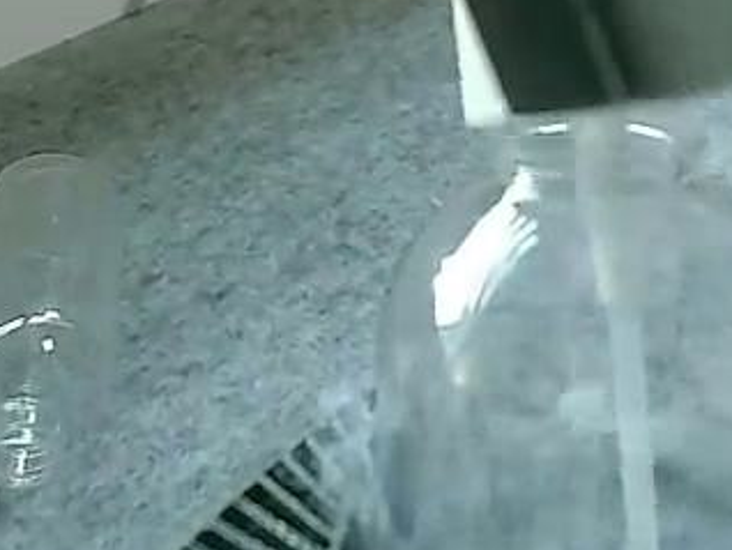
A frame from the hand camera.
* **the point at column 397, row 132 depth from viewpoint:** 37.7 cm
* **deeper of the point at column 252, row 364 and the point at column 288, row 189:** the point at column 288, row 189
* **the point at column 61, row 247 z-depth:** 35.9 cm
* **Euclidean the point at column 252, row 364–the point at column 397, row 132:** 11.8 cm
* **the point at column 242, row 346 range from camera:** 30.6 cm
